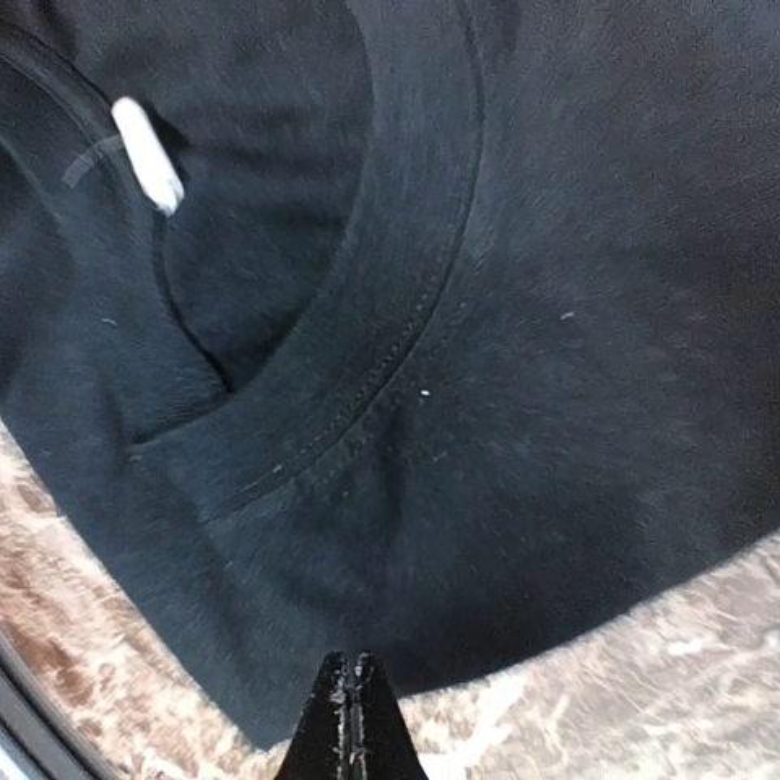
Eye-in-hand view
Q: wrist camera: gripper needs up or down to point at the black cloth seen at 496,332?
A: Up
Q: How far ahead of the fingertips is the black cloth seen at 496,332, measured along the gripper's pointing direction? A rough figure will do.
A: 4 cm
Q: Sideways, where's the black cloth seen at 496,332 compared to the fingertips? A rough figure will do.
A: 3 cm to the right
